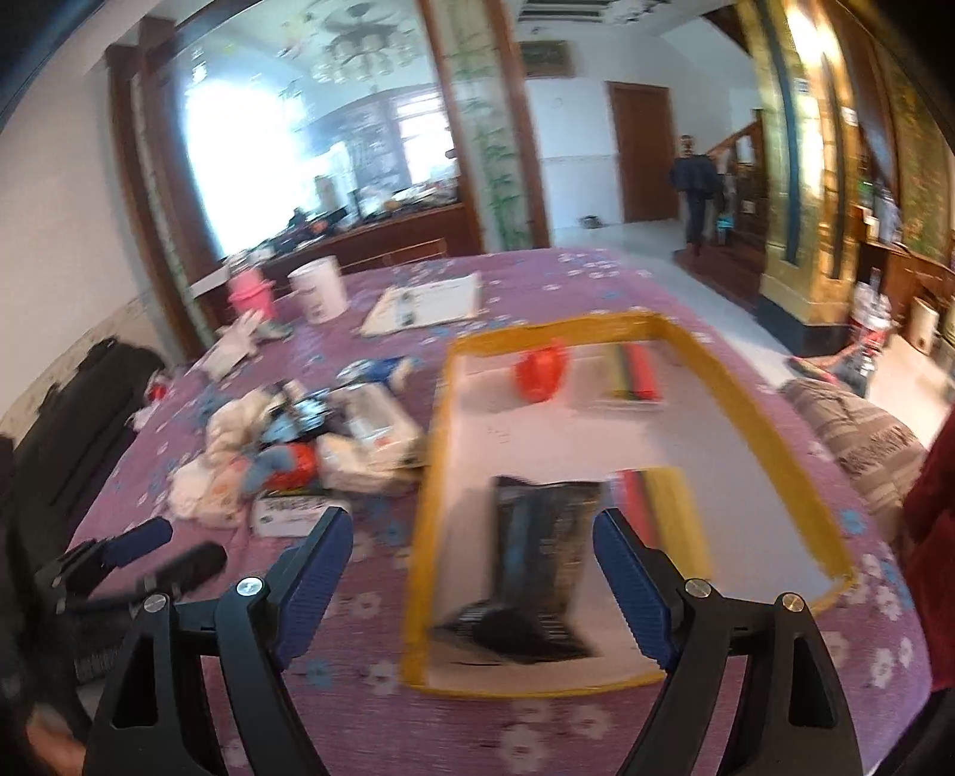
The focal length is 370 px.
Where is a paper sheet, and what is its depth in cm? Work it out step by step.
Position in the image: (426, 302)
Opposite edges: (367, 315), (481, 294)
Size in the image = √((481 - 367)² + (315 - 294)²) = 116 px
Actual size ≈ 18.7 cm
Distance from the camera = focal length · actual size / size in the image = 370 · 18.7 / 116 = 59.6 cm
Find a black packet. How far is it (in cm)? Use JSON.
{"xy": [538, 556], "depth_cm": 16.5}
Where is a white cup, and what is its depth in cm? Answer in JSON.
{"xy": [317, 288], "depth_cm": 58.7}
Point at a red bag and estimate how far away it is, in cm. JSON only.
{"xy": [540, 370], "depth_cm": 29.4}
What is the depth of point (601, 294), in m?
0.496
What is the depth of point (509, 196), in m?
1.243
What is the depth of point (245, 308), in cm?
59.9
